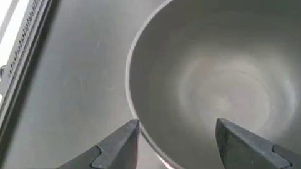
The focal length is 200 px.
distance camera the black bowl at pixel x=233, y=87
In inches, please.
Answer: 7.4in
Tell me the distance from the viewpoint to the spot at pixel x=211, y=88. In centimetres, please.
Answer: 19.0cm
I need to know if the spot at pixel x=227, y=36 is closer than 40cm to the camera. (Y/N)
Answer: Y
